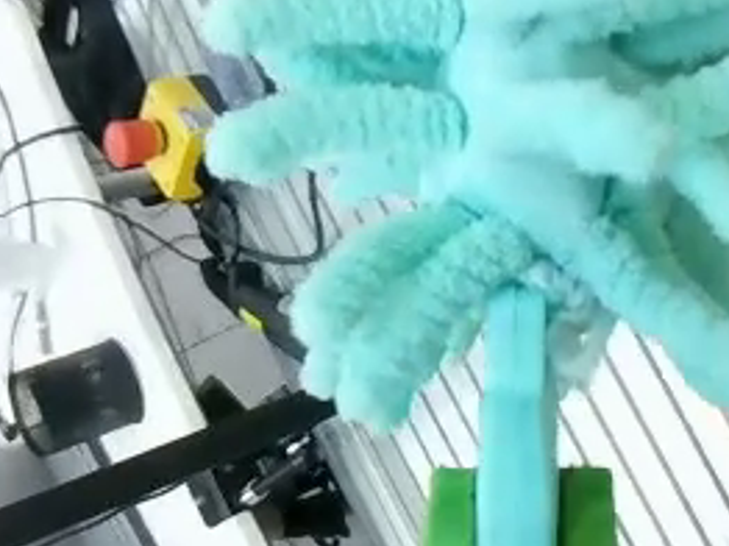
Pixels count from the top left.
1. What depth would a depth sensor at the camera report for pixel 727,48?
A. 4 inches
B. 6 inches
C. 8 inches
A.
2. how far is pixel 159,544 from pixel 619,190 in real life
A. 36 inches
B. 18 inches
A.
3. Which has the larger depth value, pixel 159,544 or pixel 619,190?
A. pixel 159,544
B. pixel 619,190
A.
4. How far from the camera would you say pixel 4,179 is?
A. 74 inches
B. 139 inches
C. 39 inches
C.
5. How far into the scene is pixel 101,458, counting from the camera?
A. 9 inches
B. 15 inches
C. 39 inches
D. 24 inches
C.
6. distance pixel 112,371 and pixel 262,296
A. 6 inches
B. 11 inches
A.
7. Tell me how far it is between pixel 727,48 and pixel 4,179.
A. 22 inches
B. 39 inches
B.
